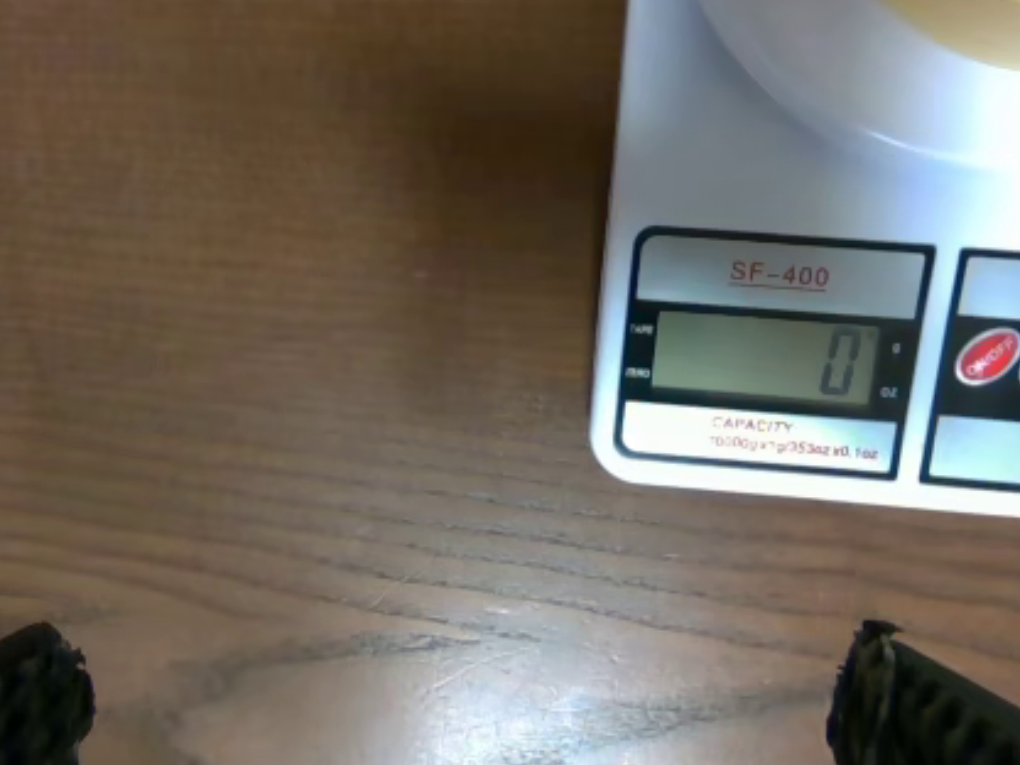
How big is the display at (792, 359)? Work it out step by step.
Actual size ≈ 5.1 cm
Edges: (654, 347), (874, 367)
Size in the image = √((874 - 654)² + (367 - 347)²) = 221 px
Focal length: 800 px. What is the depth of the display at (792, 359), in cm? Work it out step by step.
Distance from the camera = focal length · actual size / size in the image = 800 · 5.1 / 221 = 18.5 cm
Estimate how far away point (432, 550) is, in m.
0.217
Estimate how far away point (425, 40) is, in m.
0.208
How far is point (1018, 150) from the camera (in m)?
0.170
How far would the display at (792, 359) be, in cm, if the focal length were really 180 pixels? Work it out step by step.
Distance from the camera = focal length · actual size / size in the image = 180 · 5.1 / 221 = 4.2 cm
